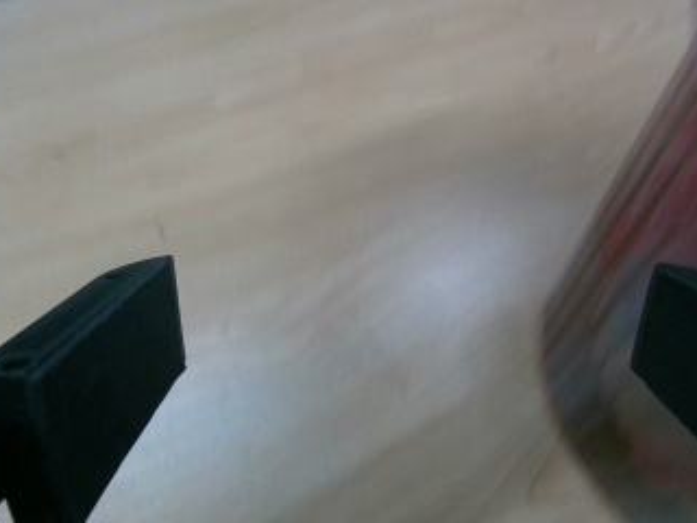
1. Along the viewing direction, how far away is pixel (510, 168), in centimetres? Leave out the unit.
27.9
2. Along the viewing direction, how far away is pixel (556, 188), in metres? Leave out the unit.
0.270
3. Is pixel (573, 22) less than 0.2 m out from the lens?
No
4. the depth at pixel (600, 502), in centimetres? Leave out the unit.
17.3
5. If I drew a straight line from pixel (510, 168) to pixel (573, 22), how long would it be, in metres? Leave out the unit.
0.200
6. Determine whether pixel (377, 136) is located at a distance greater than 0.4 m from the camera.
No
